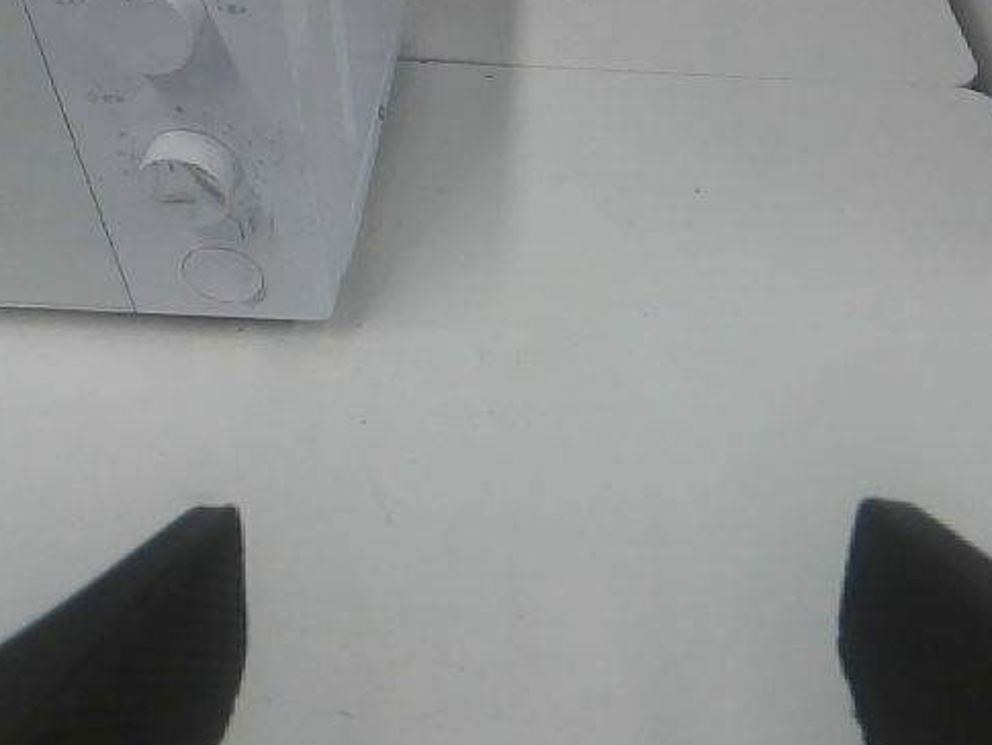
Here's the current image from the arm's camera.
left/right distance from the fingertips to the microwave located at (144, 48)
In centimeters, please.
Left 13.4 centimeters.
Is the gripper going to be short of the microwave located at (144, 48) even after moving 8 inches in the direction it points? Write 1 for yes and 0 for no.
1
